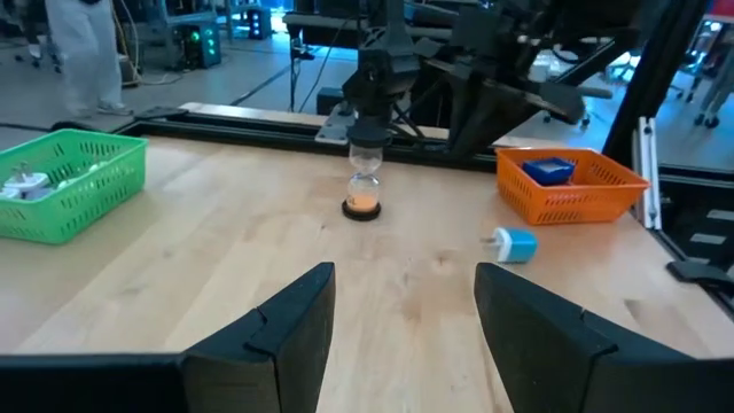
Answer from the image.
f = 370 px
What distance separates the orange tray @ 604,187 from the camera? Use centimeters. 40.6 centimetres, roughly.
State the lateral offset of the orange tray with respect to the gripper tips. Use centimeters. That's 24.8 centimetres to the right.
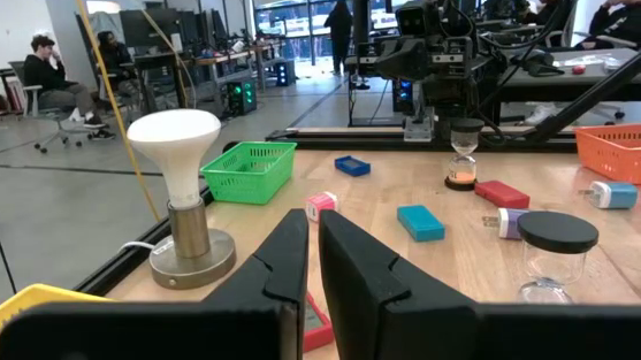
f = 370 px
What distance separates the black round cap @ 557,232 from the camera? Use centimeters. 25.0 centimetres, roughly.
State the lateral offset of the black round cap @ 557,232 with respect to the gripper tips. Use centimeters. That's 18.1 centimetres to the right.
